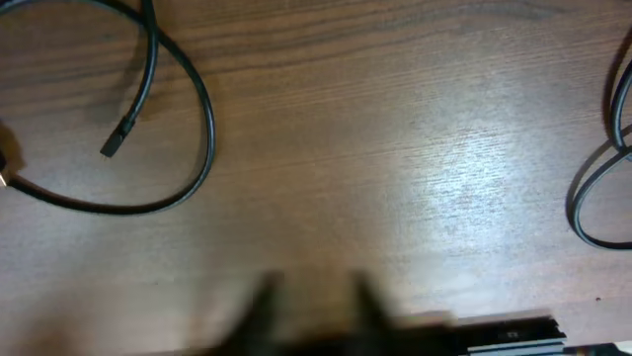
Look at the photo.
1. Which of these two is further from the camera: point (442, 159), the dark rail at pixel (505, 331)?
the dark rail at pixel (505, 331)
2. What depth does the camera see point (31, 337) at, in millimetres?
367mm
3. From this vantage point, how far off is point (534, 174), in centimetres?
24.7cm
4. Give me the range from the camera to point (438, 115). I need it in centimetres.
22.1cm
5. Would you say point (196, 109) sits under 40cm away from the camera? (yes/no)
yes
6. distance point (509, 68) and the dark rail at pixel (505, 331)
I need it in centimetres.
29.9cm
